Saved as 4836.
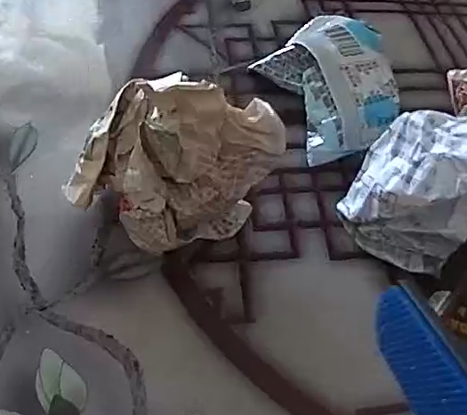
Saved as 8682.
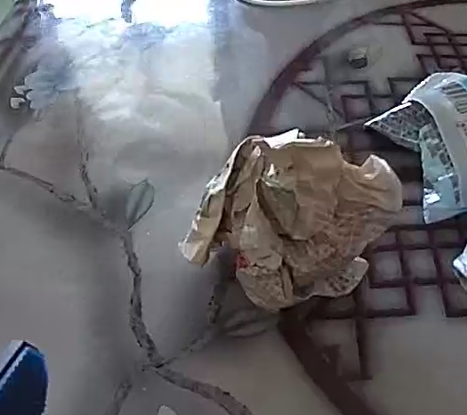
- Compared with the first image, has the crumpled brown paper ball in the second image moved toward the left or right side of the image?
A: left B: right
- B
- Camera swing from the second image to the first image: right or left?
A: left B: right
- B
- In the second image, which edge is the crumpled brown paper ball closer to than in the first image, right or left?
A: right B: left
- A
